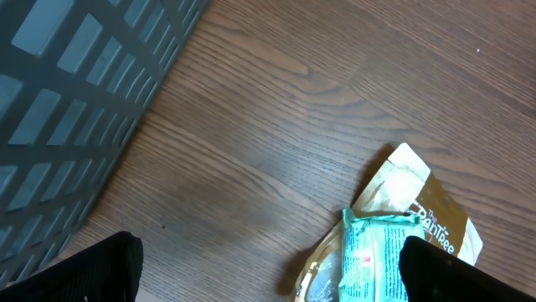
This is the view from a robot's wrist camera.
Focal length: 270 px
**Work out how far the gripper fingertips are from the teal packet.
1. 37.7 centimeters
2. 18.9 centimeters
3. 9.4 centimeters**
2.

